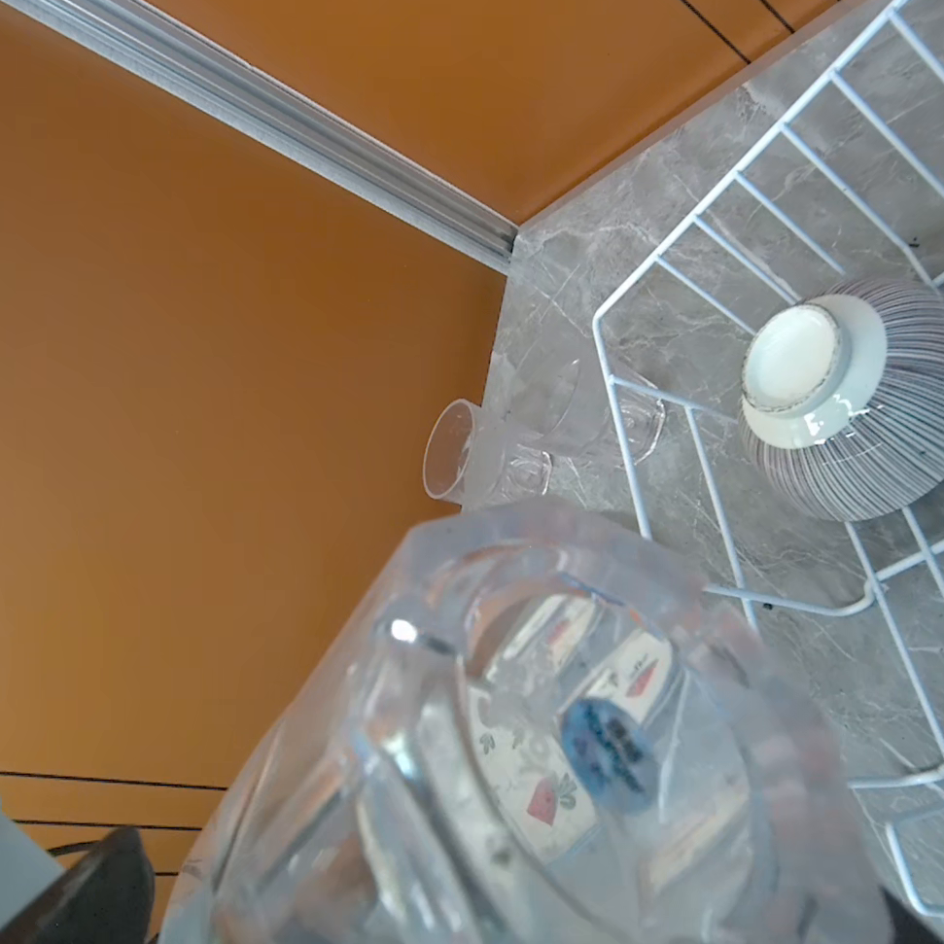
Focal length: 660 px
Along the tool axis, the small grey-striped bowl at pixel [862, 396] sits beyond the tool tip by 201mm.
The left-right offset of the small grey-striped bowl at pixel [862, 396] with respect to the end effector is 174mm right.
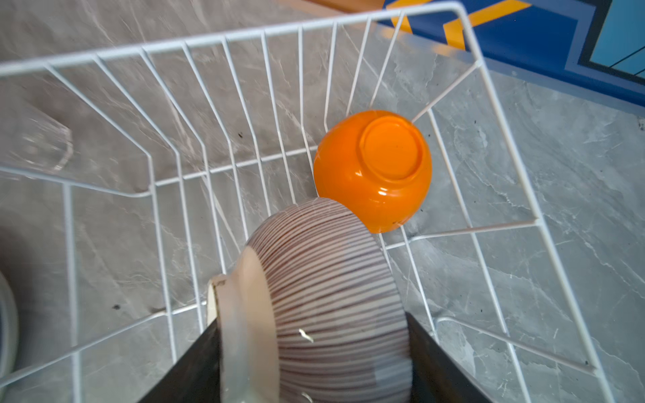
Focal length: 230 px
Along the tool axis, the glossy orange bowl at pixel [373, 170] sits beyond the tool tip by 106mm.
The left-right offset of the small grey-striped white bowl at pixel [324, 265] with respect to the end effector is 4mm right.
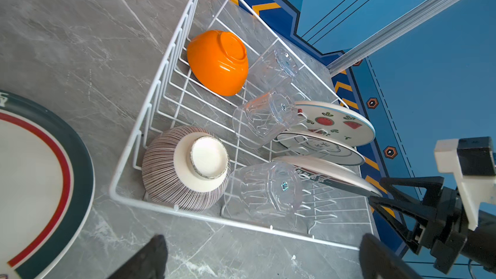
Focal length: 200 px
Along the tool axis, the teal-rimmed plate at pixel [34, 173] sits beyond the tool tip by 96mm.
The left-right offset of the teal-rimmed plate at pixel [34, 173] with respect to the end effector is 221mm left.
